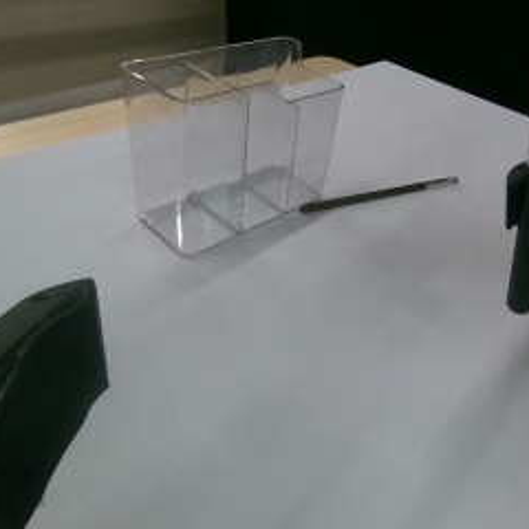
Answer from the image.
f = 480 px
### Would a 0.08 metres slot accommodate the organizer widthwise?
a: No
b: Yes
a

